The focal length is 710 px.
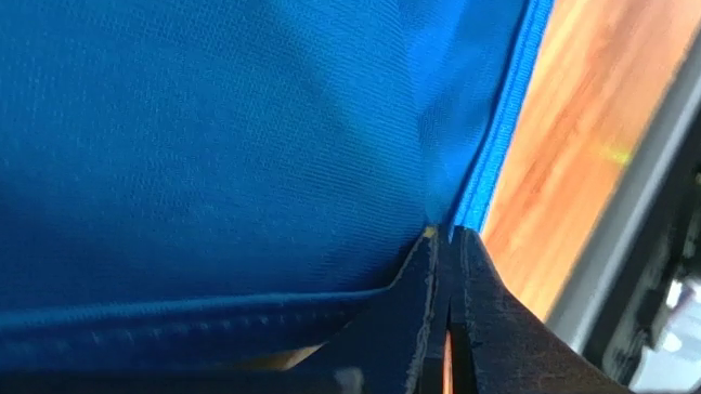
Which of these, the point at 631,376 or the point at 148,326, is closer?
the point at 148,326

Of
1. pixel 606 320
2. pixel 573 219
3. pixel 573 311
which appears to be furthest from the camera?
pixel 606 320

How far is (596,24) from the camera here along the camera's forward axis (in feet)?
0.633

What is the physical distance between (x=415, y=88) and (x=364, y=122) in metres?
0.016

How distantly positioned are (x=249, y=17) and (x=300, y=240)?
0.125ft

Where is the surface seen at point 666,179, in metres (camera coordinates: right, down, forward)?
(0.140, -0.008, 0.295)

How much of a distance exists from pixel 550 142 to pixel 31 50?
0.145 meters

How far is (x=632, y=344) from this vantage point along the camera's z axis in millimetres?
317

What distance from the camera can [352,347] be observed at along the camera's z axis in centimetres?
8.6

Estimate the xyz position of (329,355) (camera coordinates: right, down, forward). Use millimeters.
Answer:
(-2, 19, 85)

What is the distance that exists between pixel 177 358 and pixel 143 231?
1.9 centimetres

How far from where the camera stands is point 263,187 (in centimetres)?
10.8

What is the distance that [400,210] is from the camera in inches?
5.34

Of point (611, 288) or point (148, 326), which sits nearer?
point (148, 326)

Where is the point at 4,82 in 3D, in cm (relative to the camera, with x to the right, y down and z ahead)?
(-3.4, -1.2, 7.5)

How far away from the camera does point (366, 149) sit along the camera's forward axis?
12.3 centimetres

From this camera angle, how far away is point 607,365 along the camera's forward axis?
288 millimetres

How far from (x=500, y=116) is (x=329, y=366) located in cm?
8.8

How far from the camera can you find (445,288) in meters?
0.108

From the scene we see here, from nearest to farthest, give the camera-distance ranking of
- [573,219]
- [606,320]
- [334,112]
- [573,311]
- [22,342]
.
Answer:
[22,342]
[334,112]
[573,219]
[573,311]
[606,320]

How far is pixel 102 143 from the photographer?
0.282 feet

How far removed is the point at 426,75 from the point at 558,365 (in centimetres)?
6.9

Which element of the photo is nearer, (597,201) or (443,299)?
(443,299)
